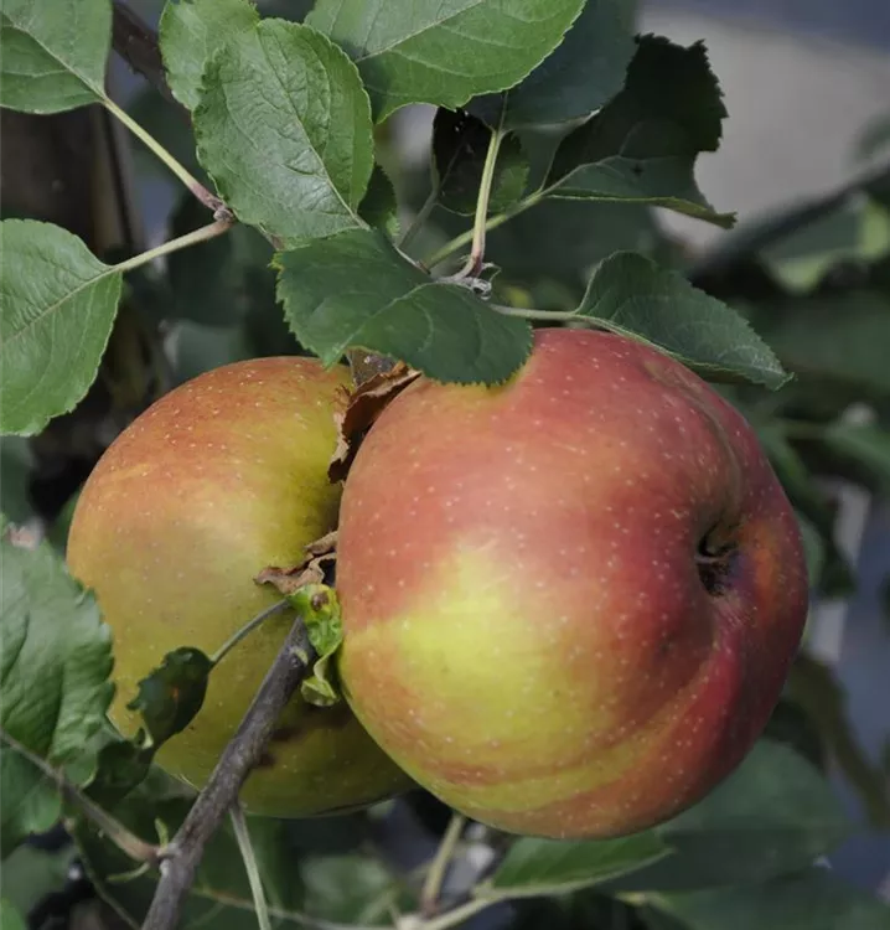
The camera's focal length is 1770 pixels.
**Question:** Along the viewing direction, how far away is the point at 348,27? Measure in cm. No need to be exact.
**Answer:** Around 31cm.

**Question:** what is distance of the apple at 568,589 to the camera
Measure in cm. No need to be exact.
**Answer:** Around 27cm.

**Question:** Depth to the point at 456,761, please. Measure in cm. No need to be exact.
**Answer:** Around 28cm.

**Question:** depth of the leaf with brown spot at 366,414
Measure in cm. No need to be exact.
**Answer:** Around 30cm.

